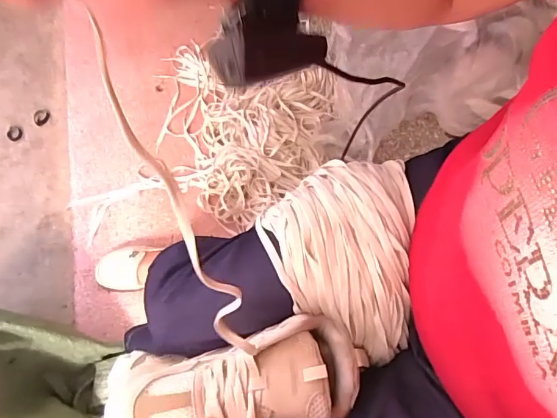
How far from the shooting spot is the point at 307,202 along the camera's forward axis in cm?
43.8

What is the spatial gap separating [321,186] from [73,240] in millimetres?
664

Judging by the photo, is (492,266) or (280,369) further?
(280,369)

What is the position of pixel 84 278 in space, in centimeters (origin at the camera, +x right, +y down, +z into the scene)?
(-38.2, 13.5, 89.4)

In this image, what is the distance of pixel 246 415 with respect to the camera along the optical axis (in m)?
0.382

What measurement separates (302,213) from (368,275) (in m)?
0.087

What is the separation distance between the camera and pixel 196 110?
1005 millimetres

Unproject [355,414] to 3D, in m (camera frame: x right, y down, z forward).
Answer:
(0.071, 0.186, 0.412)

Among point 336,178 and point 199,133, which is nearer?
point 336,178

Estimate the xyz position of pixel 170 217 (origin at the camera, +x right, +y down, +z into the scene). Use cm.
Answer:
(-22.3, 1.6, 92.6)

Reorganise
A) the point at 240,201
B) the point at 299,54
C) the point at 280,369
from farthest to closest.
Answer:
the point at 240,201
the point at 280,369
the point at 299,54

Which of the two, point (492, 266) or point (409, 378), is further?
point (409, 378)

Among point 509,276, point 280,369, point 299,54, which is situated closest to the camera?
point 509,276

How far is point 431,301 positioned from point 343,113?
63.7cm

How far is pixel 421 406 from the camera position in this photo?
1.312 feet

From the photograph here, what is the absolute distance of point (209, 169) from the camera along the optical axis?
93.0cm

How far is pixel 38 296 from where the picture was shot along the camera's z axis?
0.914 meters

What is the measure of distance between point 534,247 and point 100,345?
752mm

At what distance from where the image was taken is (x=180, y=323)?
0.444 metres

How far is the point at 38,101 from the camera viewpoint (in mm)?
1043

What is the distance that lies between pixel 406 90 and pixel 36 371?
0.882 metres

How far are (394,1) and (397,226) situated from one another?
0.673ft

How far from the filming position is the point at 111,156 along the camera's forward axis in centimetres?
98.8
